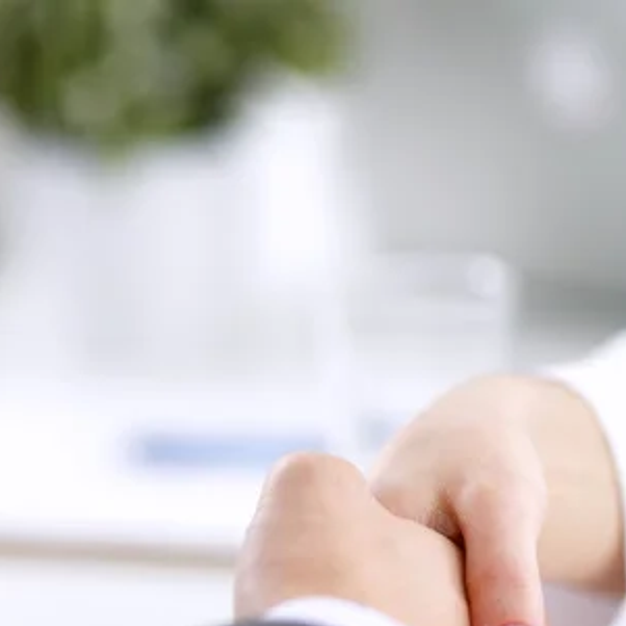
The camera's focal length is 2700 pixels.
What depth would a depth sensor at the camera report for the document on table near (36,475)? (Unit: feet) 3.7 feet
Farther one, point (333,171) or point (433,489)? point (333,171)
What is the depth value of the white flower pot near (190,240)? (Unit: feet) 4.6 feet
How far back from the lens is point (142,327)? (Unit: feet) 4.6 feet
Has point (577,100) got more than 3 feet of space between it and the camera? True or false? true
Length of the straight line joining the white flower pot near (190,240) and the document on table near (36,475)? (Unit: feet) 1.0 feet
